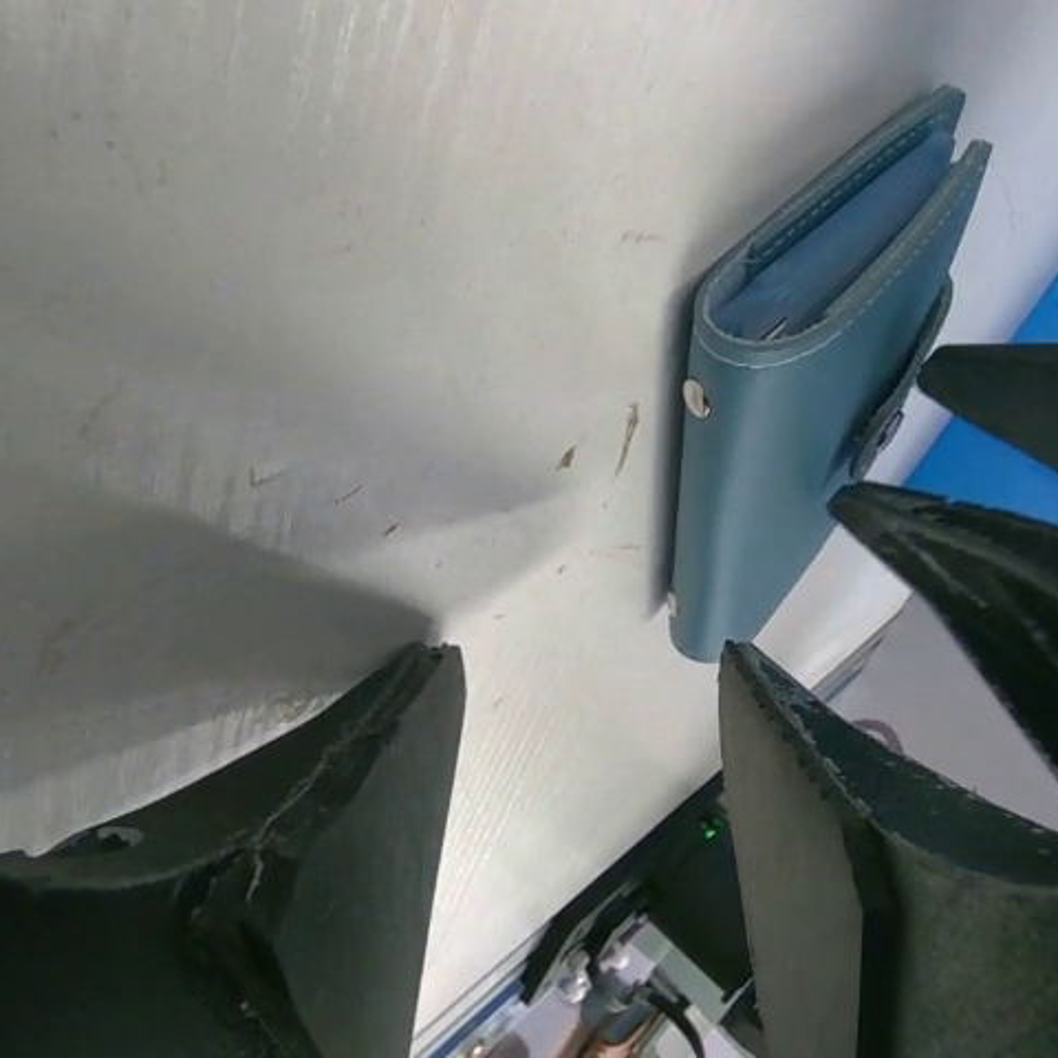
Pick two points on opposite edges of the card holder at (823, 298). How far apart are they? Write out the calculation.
Physical size ≈ 11.9 cm
Opposite edges: (675, 645), (904, 110)
Apparent size = √((904 - 675)² + (645 - 110)²) = 582 px
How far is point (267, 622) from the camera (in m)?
0.115
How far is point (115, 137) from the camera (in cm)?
6.7
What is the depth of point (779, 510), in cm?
18.9
